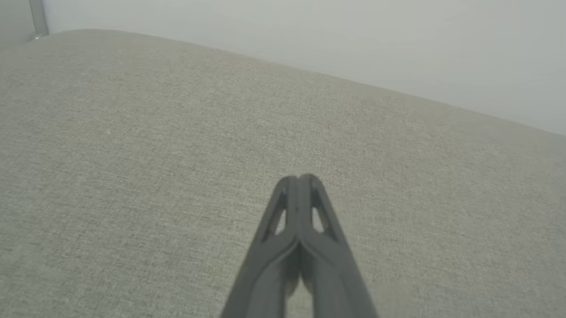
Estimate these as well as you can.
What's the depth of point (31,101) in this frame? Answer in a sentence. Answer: Point (31,101) has a depth from the camera of 12.8in.
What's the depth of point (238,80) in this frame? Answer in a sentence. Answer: Point (238,80) has a depth from the camera of 16.4in.
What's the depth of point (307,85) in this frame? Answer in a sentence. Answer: Point (307,85) has a depth from the camera of 17.3in.
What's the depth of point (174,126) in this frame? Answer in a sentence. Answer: Point (174,126) has a depth from the camera of 12.4in.
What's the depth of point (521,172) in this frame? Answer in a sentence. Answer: Point (521,172) has a depth from the camera of 13.5in.
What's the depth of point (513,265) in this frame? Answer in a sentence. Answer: Point (513,265) has a depth from the camera of 9.6in.
